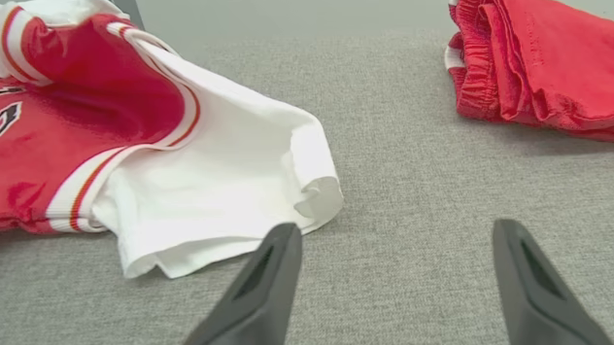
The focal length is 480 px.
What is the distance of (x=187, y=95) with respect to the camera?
237mm

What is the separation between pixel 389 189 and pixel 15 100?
0.215 m

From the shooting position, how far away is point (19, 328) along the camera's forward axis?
0.191 m

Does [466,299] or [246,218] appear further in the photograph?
[246,218]

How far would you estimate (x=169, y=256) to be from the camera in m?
0.202

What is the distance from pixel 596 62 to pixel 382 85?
5.28 inches

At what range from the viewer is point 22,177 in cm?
23.9

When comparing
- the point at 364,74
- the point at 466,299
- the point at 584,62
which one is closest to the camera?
the point at 466,299

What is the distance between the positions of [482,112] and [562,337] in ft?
0.707

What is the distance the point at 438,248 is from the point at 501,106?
98 millimetres

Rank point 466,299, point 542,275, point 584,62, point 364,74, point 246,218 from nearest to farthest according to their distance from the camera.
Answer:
point 542,275 → point 466,299 → point 246,218 → point 584,62 → point 364,74

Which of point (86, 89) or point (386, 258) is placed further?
point (86, 89)

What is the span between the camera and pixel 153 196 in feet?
0.738

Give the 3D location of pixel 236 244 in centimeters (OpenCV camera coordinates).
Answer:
(-2.9, 3.1, 20.8)

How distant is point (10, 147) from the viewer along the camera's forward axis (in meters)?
0.256

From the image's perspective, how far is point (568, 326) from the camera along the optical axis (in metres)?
0.070

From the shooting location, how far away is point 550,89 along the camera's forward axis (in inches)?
9.05

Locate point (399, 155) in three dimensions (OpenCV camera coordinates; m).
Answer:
(0.050, -0.008, 0.254)

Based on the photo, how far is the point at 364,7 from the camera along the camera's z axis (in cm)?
74.1

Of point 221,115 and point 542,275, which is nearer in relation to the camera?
point 542,275

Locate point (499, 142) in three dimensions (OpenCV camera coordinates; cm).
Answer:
(10.8, -1.7, 25.8)

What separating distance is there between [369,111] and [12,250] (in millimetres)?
193

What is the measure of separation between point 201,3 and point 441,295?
661 mm
